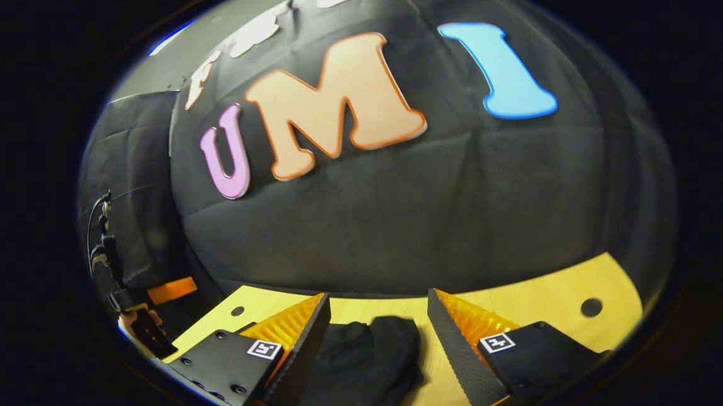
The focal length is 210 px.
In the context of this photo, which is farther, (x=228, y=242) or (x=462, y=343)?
(x=228, y=242)

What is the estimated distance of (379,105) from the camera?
0.37 metres

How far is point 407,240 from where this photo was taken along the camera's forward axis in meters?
0.41

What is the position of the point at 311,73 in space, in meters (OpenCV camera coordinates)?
(-0.116, -0.342, 0.379)

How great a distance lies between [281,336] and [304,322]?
0.065 feet

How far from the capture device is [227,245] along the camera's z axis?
2.011ft

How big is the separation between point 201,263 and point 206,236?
0.20 metres

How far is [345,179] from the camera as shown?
1.390 feet

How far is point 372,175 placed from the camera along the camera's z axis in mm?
410

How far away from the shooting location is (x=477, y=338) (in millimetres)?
67

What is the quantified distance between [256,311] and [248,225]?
0.909 ft

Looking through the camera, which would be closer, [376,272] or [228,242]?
[376,272]

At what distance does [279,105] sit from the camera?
1.384 ft

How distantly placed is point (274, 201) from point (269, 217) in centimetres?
5.3

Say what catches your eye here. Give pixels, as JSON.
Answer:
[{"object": "garment", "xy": [365, 370]}]

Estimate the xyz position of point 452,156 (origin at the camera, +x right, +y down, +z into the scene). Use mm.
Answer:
(170, -104, 359)

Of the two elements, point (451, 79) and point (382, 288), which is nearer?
point (451, 79)

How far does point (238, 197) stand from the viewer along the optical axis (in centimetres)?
53.0
